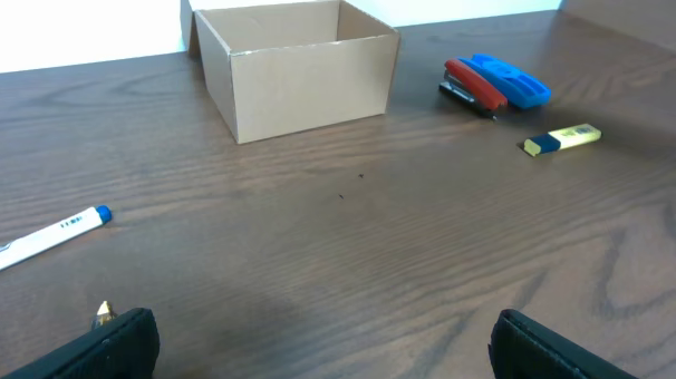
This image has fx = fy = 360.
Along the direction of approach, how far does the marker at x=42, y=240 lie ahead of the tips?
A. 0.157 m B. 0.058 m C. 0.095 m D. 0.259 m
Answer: A
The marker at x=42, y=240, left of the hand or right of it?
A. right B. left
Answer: B
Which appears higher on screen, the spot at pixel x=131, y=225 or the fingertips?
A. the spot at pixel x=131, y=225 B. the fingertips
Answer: A
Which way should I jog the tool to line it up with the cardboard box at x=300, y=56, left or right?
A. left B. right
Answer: A
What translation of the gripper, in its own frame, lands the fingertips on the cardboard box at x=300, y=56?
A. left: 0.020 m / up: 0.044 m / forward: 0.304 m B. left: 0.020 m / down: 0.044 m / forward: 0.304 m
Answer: A
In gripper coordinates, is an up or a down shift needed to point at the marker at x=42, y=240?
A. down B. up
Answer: A
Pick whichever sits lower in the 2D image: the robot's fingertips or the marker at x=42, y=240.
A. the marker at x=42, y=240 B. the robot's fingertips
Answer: B
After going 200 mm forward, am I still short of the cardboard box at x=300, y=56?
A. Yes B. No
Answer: A
